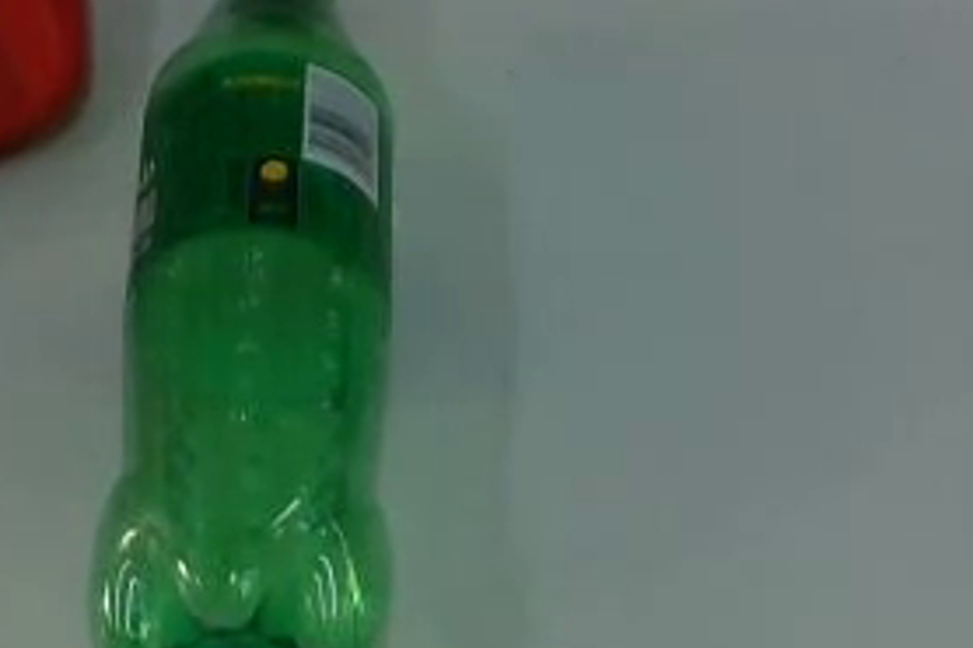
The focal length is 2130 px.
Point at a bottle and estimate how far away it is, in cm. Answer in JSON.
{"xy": [243, 534], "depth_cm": 42.6}
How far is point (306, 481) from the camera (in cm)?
43.6
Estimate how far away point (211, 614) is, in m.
0.423
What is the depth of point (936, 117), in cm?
57.7
